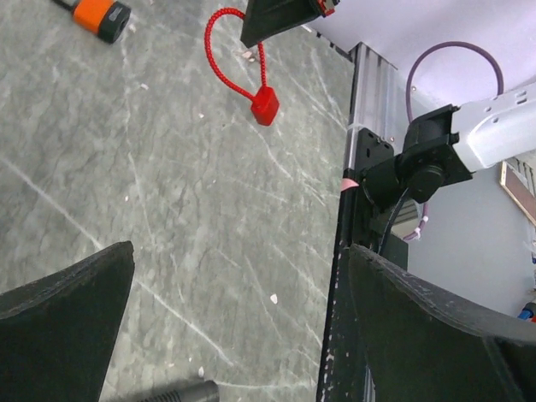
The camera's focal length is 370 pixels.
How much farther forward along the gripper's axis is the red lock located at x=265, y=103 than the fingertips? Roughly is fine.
About 27 cm
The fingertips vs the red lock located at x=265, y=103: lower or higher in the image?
Lower
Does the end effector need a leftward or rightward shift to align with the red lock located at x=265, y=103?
Right
